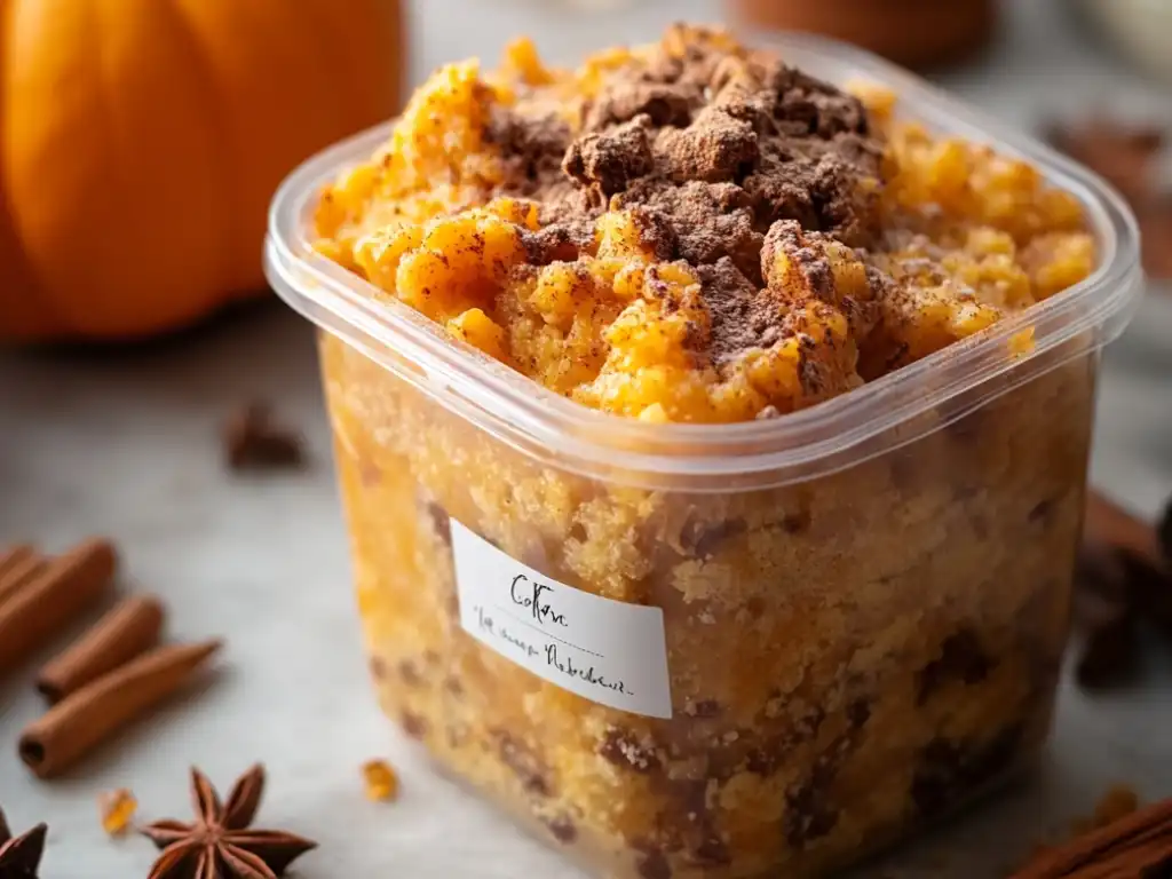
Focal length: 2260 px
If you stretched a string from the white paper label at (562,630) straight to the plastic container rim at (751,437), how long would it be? 0.049m
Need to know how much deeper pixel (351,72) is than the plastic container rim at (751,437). 0.195m
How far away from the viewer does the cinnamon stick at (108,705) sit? 0.430m
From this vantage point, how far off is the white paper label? 0.361m
